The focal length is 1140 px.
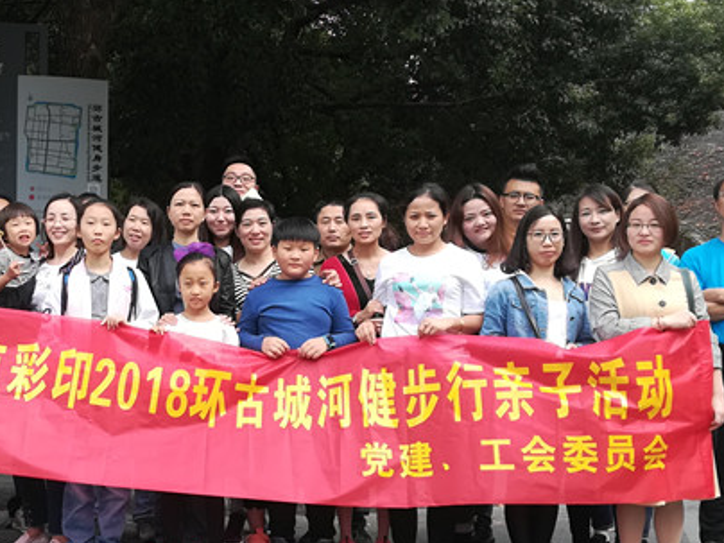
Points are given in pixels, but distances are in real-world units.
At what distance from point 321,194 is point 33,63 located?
5.90m

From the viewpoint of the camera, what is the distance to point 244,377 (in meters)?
5.22

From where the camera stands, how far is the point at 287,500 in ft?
16.8

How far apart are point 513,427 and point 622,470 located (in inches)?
19.8

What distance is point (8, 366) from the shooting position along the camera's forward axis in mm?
5134

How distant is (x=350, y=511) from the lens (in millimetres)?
5614

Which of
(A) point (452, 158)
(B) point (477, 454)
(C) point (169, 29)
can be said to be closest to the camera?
(B) point (477, 454)

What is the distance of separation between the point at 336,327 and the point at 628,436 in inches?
54.5

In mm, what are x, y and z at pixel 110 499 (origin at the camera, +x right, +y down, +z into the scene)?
(-1150, 1044, 5083)

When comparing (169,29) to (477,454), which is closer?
(477,454)

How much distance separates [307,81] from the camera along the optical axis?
599 inches

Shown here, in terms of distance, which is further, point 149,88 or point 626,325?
point 149,88

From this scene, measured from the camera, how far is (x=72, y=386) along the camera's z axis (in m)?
5.13

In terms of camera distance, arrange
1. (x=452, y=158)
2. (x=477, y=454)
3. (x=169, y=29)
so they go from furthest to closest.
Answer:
(x=452, y=158)
(x=169, y=29)
(x=477, y=454)

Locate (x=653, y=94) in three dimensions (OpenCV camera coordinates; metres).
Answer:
(4.00, -2.46, 16.48)

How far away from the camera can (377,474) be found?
5.14m

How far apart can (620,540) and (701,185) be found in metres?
31.5

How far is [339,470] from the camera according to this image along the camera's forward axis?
5163 millimetres

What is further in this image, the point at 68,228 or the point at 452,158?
the point at 452,158

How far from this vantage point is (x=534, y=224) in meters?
5.22

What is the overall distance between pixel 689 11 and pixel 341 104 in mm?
5185

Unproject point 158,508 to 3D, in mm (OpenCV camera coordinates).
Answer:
(-981, 1145, 5393)

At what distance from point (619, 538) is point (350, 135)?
11.8m
